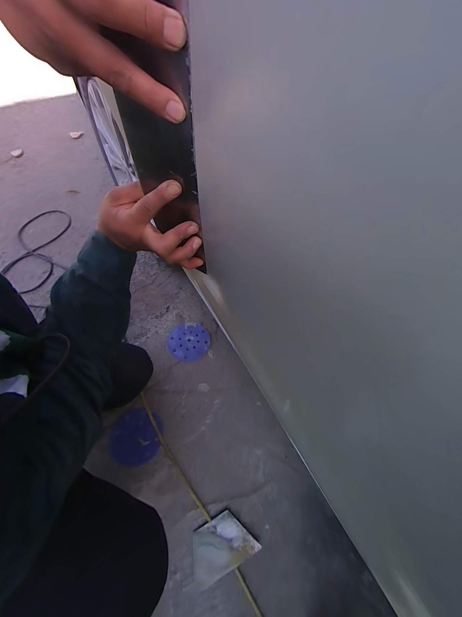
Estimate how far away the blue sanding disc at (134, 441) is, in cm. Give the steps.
Edge pixels: (134, 407), (134, 467)
Actual size ~ 16.9 cm
Apparent size = 467 - 407 = 60 px
Focal length ~ 230 px
Depth = focal length * actual size / apparent size = 230 * 16.9 / 60 = 64.8 cm
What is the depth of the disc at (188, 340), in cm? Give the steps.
Edge pixels: (166, 342), (210, 342)
Actual size ~ 15.2 cm
Apparent size = 210 - 166 = 44 px
Depth = focal length * actual size / apparent size = 230 * 15.2 / 44 = 79.5 cm
